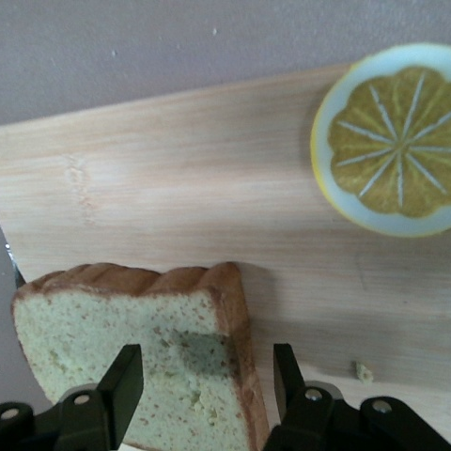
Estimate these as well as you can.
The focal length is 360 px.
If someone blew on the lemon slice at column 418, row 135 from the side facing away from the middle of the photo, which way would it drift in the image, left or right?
Left
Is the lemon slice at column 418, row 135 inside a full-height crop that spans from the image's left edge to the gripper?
No
